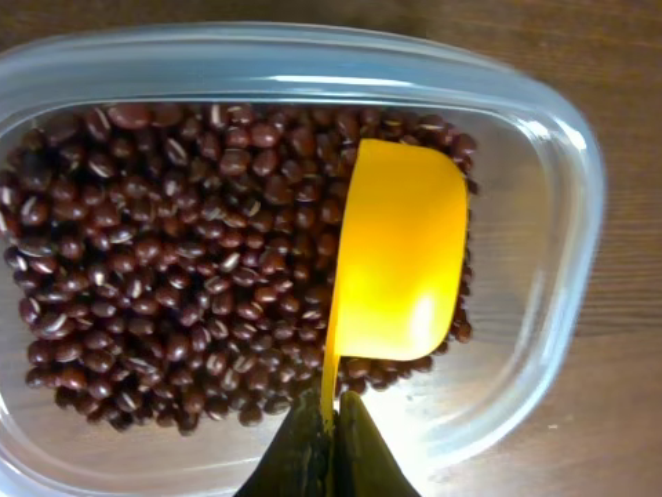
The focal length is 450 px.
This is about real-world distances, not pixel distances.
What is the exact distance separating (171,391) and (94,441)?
9.0cm

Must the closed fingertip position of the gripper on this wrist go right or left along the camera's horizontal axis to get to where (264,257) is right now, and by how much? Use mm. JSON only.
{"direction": "left", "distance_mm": 19}

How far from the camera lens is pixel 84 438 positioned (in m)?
0.19

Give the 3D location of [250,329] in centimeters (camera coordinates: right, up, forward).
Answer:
(-2.3, -2.3, 12.9)

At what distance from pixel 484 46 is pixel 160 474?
0.754ft

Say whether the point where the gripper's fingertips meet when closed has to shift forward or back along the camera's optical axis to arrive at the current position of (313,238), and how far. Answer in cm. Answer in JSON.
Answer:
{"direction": "forward", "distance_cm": 3.0}

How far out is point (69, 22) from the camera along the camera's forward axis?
0.13 meters

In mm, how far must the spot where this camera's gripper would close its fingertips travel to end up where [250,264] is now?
47

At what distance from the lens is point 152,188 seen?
4.25 inches

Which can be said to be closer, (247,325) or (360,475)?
(360,475)

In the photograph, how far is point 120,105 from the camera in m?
0.10

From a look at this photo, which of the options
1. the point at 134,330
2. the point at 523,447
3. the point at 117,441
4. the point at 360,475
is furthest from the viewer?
the point at 523,447

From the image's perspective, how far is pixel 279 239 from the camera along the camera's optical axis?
0.12 meters

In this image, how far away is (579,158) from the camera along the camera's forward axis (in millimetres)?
108

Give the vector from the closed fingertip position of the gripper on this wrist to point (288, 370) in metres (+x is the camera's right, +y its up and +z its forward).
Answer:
(-0.013, -0.002, 0.041)

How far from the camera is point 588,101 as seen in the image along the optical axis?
19.2 centimetres

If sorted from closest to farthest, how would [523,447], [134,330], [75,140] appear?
[75,140] → [134,330] → [523,447]

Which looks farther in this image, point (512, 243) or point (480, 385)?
point (480, 385)

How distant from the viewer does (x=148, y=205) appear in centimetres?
10.9

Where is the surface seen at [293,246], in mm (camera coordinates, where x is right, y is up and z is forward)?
(-10, 1, 124)

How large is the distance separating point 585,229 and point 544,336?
35 mm

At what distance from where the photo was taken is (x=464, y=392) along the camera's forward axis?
23.8 cm

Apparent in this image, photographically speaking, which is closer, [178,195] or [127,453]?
[178,195]

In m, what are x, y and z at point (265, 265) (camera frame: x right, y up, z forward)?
(-0.018, -0.005, 0.122)

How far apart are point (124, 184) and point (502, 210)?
0.517 ft

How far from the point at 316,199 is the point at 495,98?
1.99 inches
